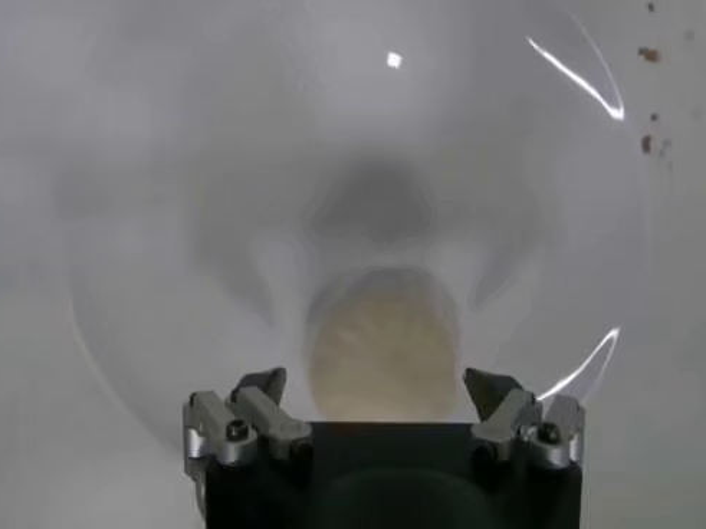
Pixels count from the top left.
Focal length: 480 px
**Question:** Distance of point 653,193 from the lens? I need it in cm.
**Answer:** 27.9 cm.

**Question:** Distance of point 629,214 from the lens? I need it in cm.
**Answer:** 27.3 cm.

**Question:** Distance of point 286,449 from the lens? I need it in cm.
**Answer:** 14.4 cm.

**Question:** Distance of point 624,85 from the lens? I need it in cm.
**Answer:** 27.8 cm.

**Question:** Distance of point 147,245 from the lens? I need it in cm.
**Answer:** 25.1 cm.

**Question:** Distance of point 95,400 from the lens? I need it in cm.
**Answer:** 24.8 cm.

